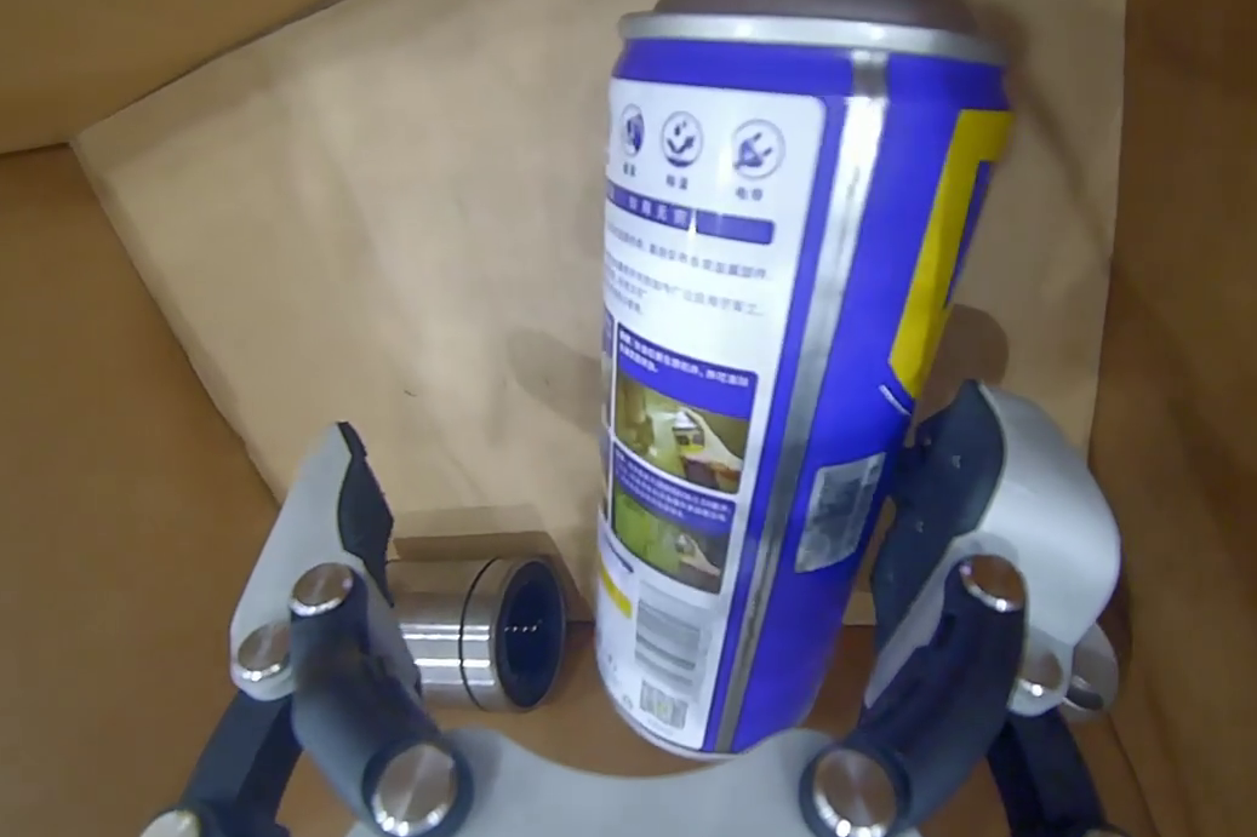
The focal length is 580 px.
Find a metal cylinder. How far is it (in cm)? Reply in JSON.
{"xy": [481, 628], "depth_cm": 18.6}
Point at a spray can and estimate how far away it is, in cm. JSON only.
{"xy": [810, 116], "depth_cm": 6.9}
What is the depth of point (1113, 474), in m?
0.143
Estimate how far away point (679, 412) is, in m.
0.098
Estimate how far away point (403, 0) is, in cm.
13.3
